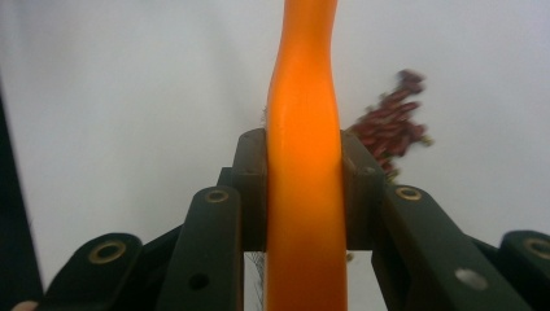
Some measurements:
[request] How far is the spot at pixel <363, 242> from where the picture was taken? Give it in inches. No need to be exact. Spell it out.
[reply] Three inches.
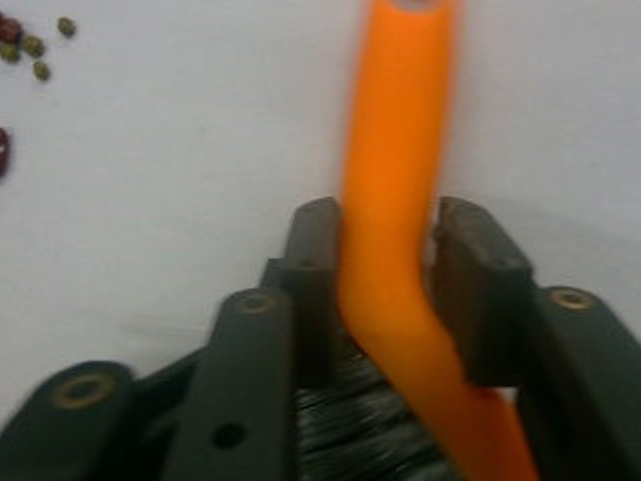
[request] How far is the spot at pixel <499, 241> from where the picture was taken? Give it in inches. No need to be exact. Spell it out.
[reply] Three inches.
